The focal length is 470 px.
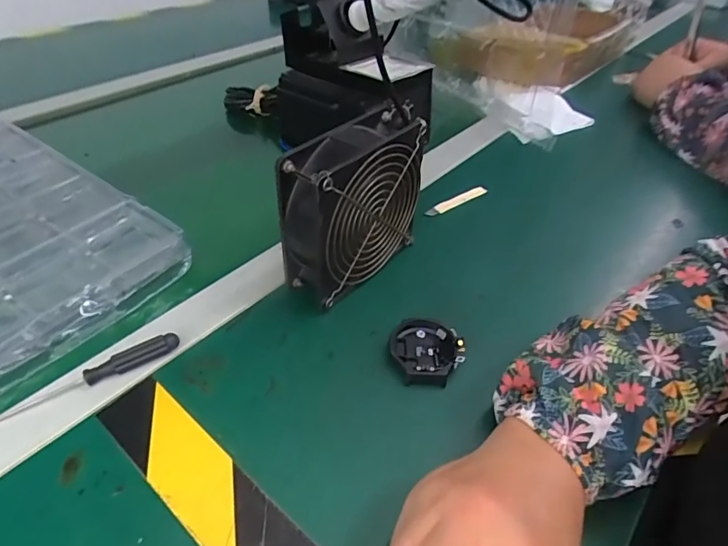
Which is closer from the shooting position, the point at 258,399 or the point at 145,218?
the point at 258,399

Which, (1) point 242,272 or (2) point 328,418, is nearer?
(2) point 328,418

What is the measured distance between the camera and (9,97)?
83.3 cm

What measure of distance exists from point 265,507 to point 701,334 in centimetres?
26.5

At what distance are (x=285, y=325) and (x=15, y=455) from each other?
0.585 feet

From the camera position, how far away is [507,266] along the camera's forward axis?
579 millimetres

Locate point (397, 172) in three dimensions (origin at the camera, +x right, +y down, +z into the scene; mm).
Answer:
(25, -75, 353)

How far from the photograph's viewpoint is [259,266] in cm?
39.6

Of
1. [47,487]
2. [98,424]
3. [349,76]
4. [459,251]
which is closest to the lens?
[47,487]

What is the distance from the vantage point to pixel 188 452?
27.9 cm

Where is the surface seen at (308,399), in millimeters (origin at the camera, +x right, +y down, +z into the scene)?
(-37, 85, 314)

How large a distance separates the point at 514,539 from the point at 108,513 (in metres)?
0.210

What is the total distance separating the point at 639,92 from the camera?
770 millimetres

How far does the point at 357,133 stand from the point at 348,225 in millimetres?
69

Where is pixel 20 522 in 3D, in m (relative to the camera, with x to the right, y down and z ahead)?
(-0.180, 0.131, 0.246)

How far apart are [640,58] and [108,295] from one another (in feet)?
3.606

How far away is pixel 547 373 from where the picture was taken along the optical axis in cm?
26.5

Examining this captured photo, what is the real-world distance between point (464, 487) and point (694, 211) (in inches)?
21.78

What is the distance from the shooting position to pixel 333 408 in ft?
1.021

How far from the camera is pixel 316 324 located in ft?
1.174

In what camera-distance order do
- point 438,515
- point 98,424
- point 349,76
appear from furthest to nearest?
1. point 349,76
2. point 98,424
3. point 438,515

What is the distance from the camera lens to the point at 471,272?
568 millimetres

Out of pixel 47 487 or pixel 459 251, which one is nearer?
pixel 47 487
